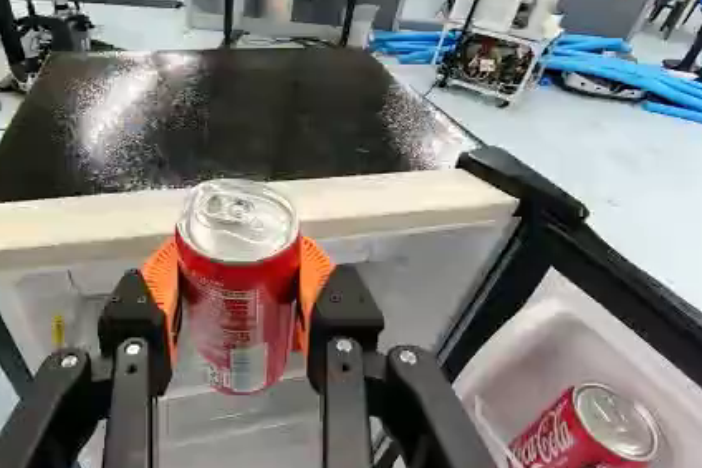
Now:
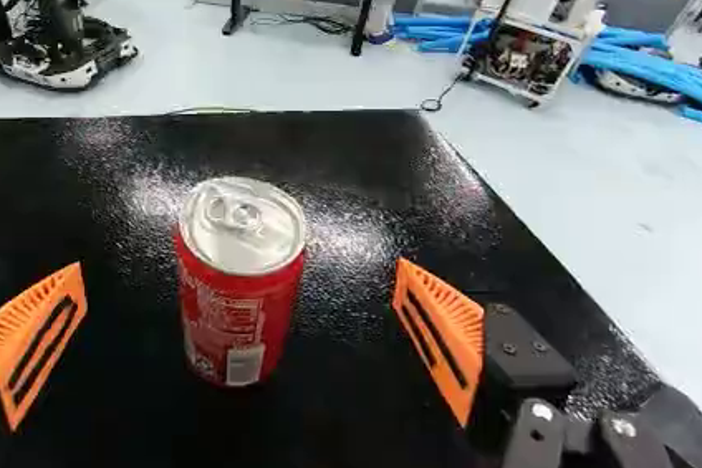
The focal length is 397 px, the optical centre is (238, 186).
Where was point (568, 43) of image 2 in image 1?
[530, 47]
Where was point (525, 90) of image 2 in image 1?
[495, 91]
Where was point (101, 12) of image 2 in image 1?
[106, 37]
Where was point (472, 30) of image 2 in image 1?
[443, 41]
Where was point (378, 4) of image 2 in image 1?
[358, 22]
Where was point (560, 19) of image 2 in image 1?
[521, 26]
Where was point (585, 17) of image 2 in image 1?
[543, 23]
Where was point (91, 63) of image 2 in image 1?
hidden
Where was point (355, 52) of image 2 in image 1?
hidden
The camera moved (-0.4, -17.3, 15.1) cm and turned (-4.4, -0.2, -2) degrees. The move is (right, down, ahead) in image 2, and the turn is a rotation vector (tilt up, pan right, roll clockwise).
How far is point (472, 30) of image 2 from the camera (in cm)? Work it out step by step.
Same point in image 1: (443, 41)
Lens distortion: small
Corrected for the turn = (443, 41) rotated by (4.4, 0.2, 2) degrees = (457, 13)
Shift in y = 13 - 30 = -17 px
Pixels from centre = 13 - 186 = -173 px
Depth = (focal length * move down - pixels from centre * move ahead) / shift = (397 * (-17.3) - (-173) * 15.1) / (-17) = (-6868.1 - (-2612.3)) / (-17) = -4255.8 / (-17) = 250.3 cm
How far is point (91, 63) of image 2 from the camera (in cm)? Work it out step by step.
Same point in image 1: hidden, so can't triangulate
Estimated depth ~ 199.7 cm
